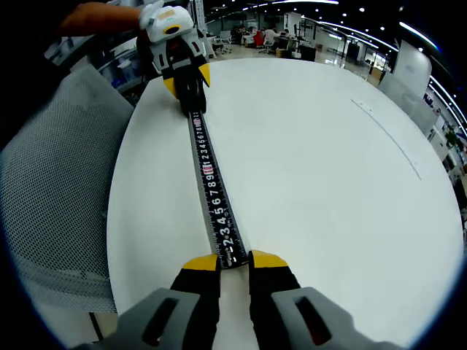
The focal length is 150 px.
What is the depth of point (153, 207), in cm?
15.5
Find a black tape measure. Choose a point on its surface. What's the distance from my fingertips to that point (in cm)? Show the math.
Where the fingertips would meet: at (240, 250), depth ≈ 12.5 cm
Black tape measure: at (220, 219), depth ≈ 13.4 cm
Forward = object depth − fingertip depth = 13.4 − 12.5 = 0.9 cm
Right of the fingertips ≈ -1.8 cm
Down from the fingertips ≈ -2.7 cm
Total distance = √(forward² + right² + down²) = √(0.9² + (-1.8)² + (-2.7)²) = 3.4 cm
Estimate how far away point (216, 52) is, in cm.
339.4
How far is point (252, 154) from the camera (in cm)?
19.1
